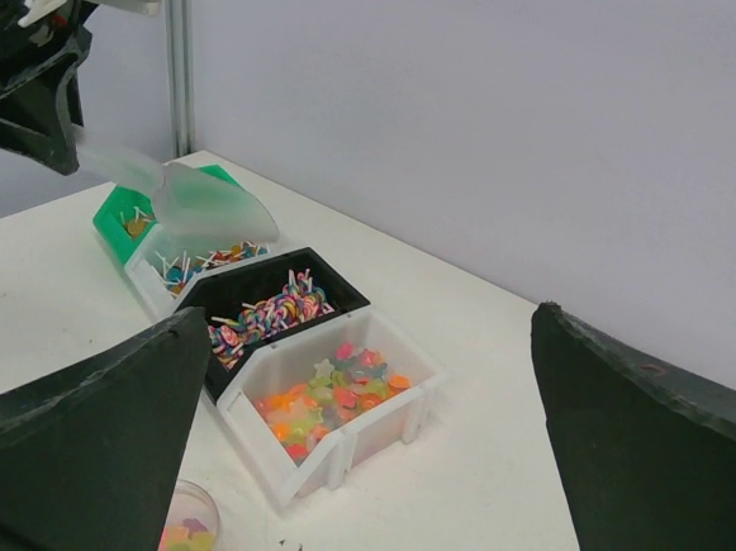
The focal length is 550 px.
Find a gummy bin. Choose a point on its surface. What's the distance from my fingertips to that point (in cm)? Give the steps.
Where the fingertips would meet: pixel (368, 317), depth ~ 14.9 cm
Gummy bin: pixel (276, 367), depth ~ 51.9 cm
Forward = object depth - fingertip depth = 51.9 - 14.9 = 37.0 cm
Right of the fingertips ~ -9.1 cm
Down from the fingertips ~ 9.2 cm
Total distance = sqrt(forward**2 + right**2 + down**2) = sqrt(37.0**2 + (-9.1)**2 + 9.2**2) = 39.2 cm
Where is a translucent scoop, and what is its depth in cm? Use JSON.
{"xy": [205, 209], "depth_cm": 68.4}
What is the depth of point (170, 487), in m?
0.12
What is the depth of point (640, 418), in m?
0.09
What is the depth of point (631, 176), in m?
0.61
